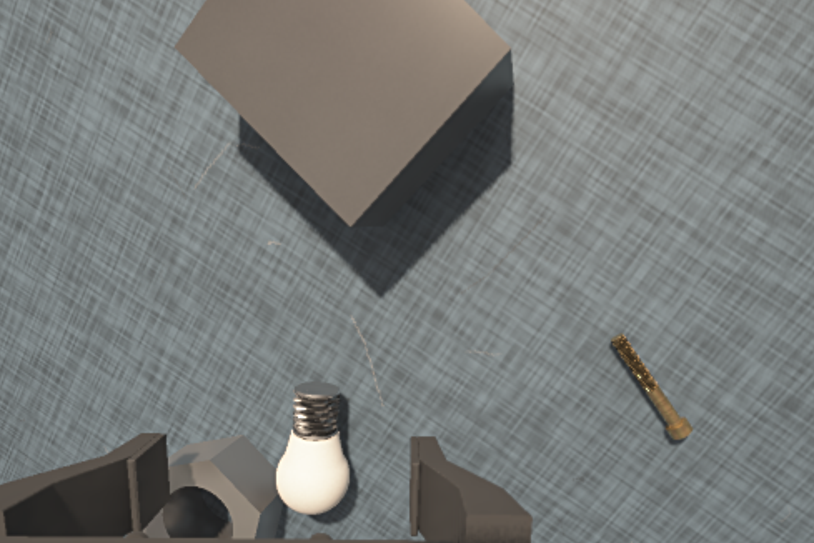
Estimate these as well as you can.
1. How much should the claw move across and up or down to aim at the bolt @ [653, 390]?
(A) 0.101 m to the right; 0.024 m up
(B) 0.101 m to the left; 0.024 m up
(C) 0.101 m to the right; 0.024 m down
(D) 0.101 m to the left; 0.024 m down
(A)
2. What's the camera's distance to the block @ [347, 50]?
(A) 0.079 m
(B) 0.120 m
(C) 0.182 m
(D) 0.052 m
(B)
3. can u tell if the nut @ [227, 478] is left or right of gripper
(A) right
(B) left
(B)
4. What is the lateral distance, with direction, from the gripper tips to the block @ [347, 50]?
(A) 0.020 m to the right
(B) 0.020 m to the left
(A)
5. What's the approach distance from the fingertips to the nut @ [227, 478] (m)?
0.007 m.
